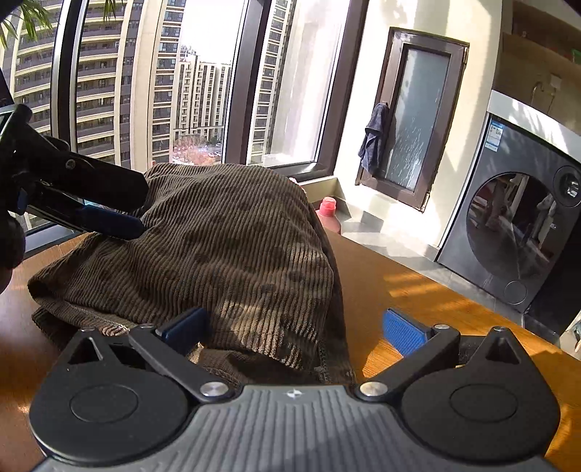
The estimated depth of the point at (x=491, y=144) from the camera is 93 centimeters.
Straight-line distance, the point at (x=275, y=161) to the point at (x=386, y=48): 91 centimeters.
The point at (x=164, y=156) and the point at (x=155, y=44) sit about 42 centimeters from each other.
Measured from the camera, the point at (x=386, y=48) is 112 centimeters away.
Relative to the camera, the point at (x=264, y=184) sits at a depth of 21 centimeters.
